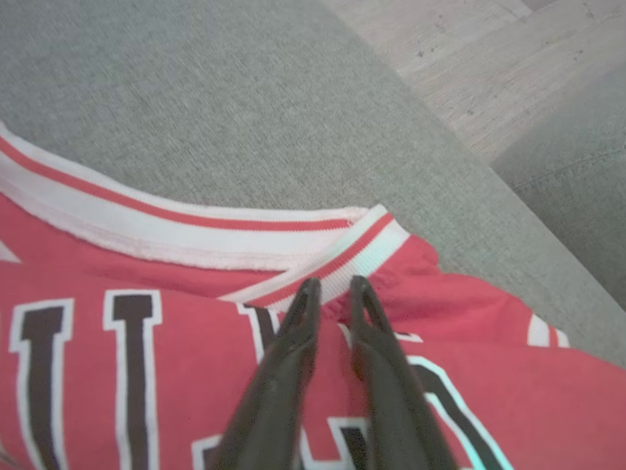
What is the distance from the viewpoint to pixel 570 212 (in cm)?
23.7

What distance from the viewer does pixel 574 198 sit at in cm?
23.6

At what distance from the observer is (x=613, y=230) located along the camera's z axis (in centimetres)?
21.4

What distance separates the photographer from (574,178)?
0.239 m

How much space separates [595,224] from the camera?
22.2 cm

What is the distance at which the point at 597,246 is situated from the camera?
22.2 cm

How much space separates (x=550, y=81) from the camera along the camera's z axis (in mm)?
649

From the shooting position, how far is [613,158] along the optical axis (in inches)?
8.68

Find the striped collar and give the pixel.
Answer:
(174, 226)
